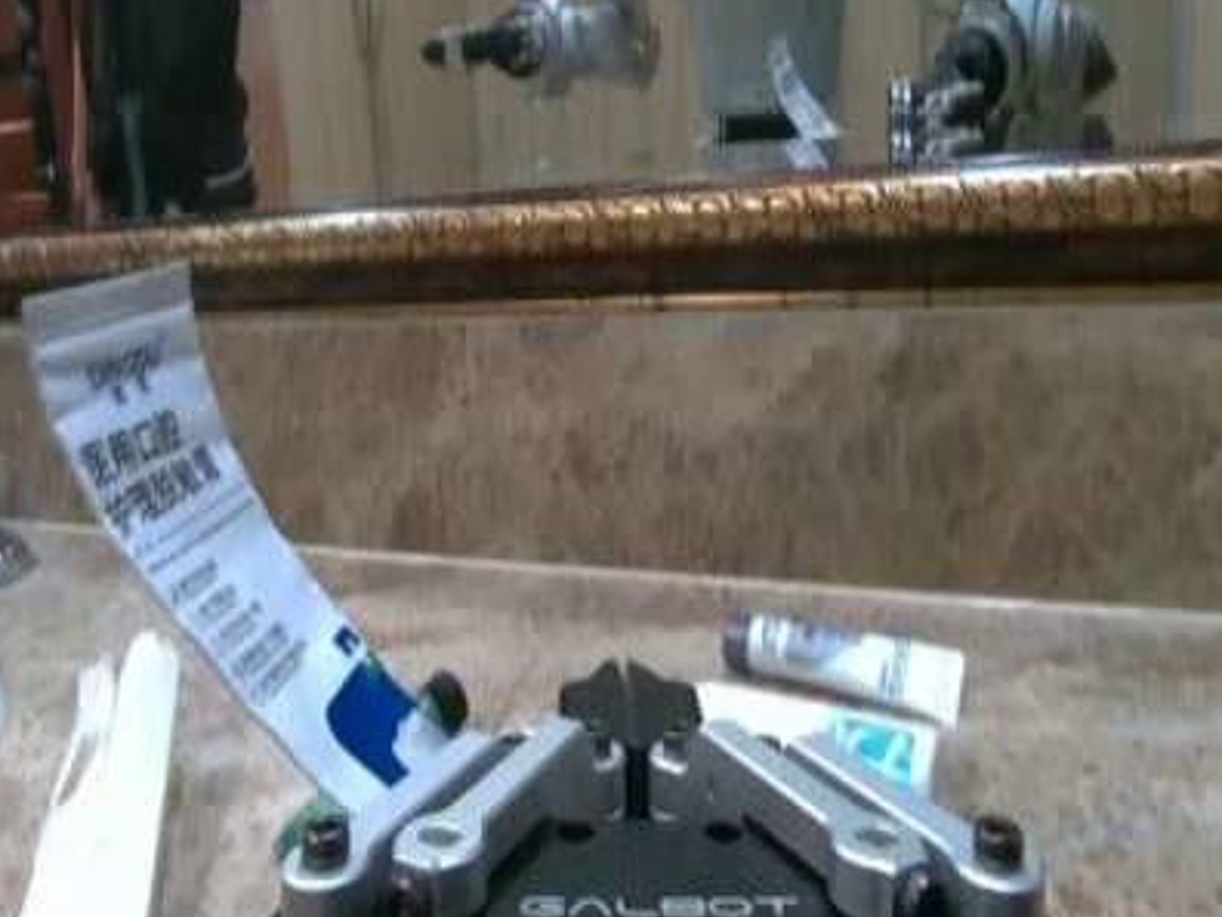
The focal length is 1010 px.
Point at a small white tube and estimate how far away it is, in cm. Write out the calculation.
Pixel: (911, 677)
Edge pixels: (725, 631), (961, 690)
Span in the image = sqrt((961 - 725)^2 + (690 - 631)^2) = 243 px
Actual span: about 11.4 cm
Distance from the camera = focal length * actual span / span in the image = 1010 * 11.4 / 243 = 47.4 cm
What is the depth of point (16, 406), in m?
0.79
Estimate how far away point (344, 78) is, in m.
2.50
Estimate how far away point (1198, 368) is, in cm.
48.2
